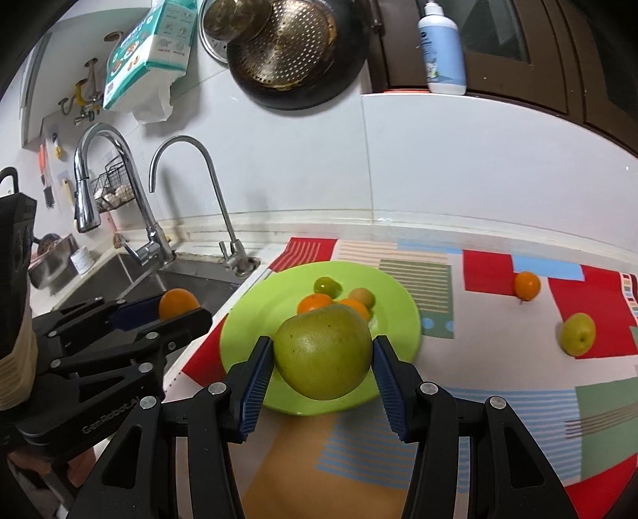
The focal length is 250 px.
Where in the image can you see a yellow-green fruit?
(578, 333)

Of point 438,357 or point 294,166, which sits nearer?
point 438,357

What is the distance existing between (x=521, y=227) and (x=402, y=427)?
1.296 ft

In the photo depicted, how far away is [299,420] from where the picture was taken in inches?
7.47

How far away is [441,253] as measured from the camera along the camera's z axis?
34.7 cm

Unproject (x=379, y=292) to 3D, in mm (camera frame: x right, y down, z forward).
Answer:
(69, 22, 295)

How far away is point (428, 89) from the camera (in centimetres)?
28.4

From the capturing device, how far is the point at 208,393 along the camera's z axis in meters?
0.069

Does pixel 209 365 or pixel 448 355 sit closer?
pixel 448 355

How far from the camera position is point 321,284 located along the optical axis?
1.002 ft

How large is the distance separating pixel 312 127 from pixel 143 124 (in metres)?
0.492

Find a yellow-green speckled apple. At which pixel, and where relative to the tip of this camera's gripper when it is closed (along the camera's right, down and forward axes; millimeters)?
[323, 353], offset (-1, -3, -29)

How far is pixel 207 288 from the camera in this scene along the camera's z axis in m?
0.425

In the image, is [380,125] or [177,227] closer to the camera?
[380,125]

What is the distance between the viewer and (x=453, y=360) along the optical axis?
21.3 centimetres

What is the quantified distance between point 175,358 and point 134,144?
0.629 meters

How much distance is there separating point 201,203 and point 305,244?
0.298 m

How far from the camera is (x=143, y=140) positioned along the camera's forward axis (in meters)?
0.455

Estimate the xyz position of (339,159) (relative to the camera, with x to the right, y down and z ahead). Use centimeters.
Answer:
(2.6, -18.0, 35.7)
